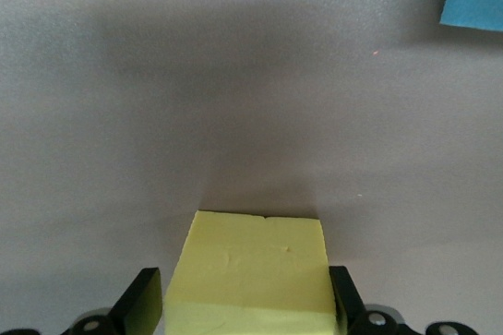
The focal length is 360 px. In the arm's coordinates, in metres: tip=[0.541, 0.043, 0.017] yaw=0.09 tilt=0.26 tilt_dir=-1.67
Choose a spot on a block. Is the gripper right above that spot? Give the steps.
Block: at (250, 304)
Where the gripper would land: (244, 279)
Error right in the image ≈ 0.006 m
Error up in the image ≈ 0.019 m, ignoring height (the point only appears below the landing spot because of the viewpoint)
Image right, in the arm's axes = (cos(yaw), sin(yaw)) = (cos(0.09), sin(0.09)) = (0.996, 0.090)
Image up, in the arm's axes = (-sin(yaw), cos(yaw)) = (-0.090, 0.996)
Move = error right * image right + error up * image up = 0.006 * (0.996, 0.090) + 0.019 * (-0.090, 0.996) = (0.004, 0.019) m
Goal = tip + move = (0.541, 0.043) + (0.004, 0.019) = (0.545, 0.062) m
Distance to move = sqrt(0.004^2 + 0.019^2) = 0.019 m
Lined up (within 0.02 m)? 0.019 < 0.02, so yes
